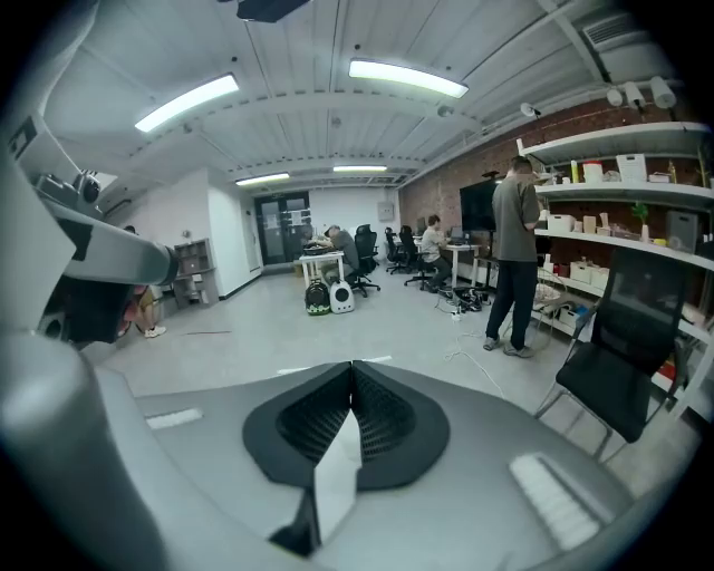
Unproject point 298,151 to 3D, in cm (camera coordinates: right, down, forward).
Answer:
(-103.4, -228.4, 246.1)

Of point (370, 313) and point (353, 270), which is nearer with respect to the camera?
point (370, 313)

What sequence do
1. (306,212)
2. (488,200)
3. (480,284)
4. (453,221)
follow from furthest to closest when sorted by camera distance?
(306,212), (453,221), (480,284), (488,200)

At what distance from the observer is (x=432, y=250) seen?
2292 mm

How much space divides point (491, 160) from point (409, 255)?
194.4cm

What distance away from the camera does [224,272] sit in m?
2.678

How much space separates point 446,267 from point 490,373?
5.443 ft

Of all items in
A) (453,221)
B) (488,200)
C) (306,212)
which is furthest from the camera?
(306,212)

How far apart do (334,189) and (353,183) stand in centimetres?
53.9

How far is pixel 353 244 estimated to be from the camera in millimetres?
2242

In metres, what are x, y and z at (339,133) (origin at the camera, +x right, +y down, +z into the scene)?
(-0.266, -2.273, 2.108)

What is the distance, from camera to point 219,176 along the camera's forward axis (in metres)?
2.350

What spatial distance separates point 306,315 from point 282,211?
3.521 m

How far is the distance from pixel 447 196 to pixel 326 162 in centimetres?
242.9

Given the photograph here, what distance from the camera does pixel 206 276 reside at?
231.2cm

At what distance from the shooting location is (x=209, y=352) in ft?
4.011

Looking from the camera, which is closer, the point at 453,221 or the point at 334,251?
the point at 334,251

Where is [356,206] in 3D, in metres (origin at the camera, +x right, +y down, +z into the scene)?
(-0.013, -1.977, 4.324)

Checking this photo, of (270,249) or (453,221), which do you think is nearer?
(453,221)

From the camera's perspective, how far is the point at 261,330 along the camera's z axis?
5.398 feet

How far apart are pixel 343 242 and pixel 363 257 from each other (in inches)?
15.25

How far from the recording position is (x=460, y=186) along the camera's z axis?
2.405 metres

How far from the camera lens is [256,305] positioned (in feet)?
7.702
